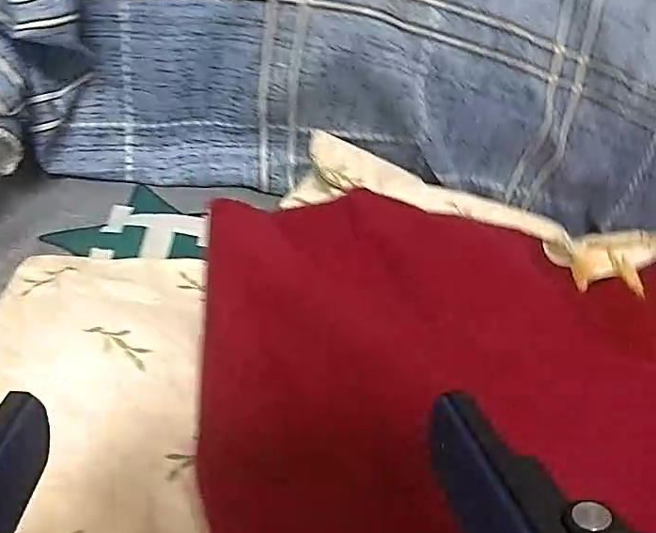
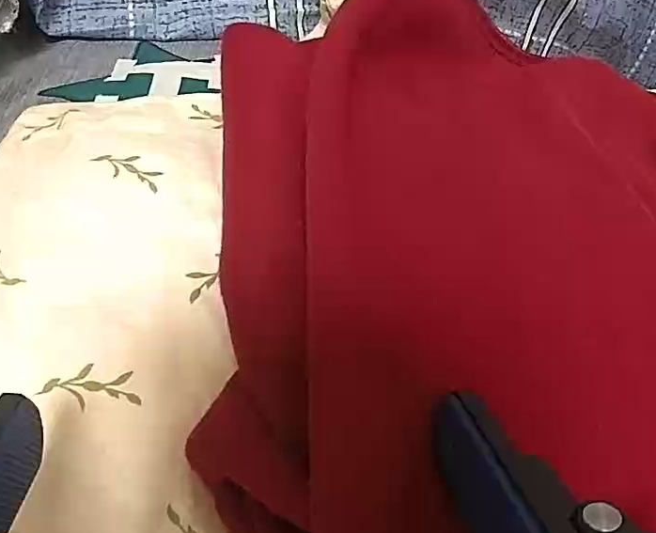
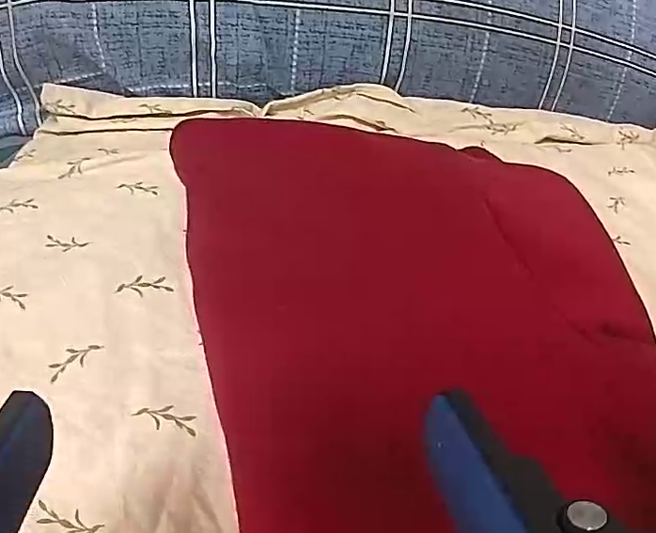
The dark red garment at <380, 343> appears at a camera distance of 184 millimeters.
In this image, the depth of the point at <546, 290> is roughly 217 millimeters.
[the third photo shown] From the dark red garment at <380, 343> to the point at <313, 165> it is 91 millimeters.
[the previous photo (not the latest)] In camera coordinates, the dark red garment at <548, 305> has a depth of 140 millimeters.
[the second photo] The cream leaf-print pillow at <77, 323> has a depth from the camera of 143 millimeters.
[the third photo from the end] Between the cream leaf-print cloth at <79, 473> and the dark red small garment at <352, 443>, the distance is 85 millimeters.
